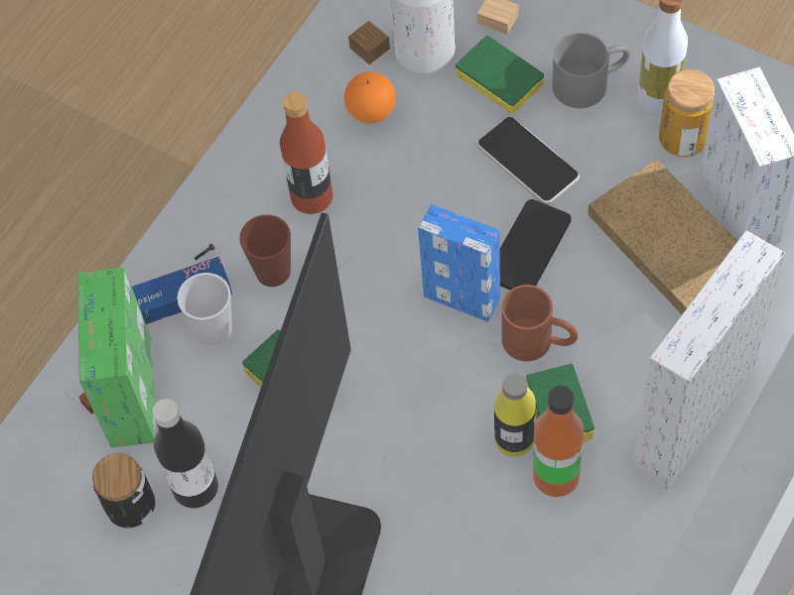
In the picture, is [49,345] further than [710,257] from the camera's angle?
Yes

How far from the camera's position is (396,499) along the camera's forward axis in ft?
7.494

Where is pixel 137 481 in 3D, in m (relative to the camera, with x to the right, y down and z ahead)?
(-0.320, 0.227, 2.205)

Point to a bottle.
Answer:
[661,56]

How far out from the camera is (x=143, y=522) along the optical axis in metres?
2.278

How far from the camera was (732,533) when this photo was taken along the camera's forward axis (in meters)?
2.238

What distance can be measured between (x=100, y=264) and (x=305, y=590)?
4.224 ft

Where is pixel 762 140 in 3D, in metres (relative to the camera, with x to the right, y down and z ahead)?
(0.461, -0.198, 2.256)

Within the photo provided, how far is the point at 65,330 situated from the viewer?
325.4 centimetres

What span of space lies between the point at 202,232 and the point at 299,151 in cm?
21.5

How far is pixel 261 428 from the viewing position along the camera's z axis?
1.869m

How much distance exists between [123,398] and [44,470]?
7.59 inches

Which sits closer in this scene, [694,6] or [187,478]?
[187,478]

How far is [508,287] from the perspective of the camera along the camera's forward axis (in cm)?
241.6

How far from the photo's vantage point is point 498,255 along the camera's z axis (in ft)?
7.571

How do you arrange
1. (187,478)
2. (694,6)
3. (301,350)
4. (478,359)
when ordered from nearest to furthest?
(301,350) < (187,478) < (478,359) < (694,6)

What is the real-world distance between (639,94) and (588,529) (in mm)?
655

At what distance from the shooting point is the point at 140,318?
7.644ft
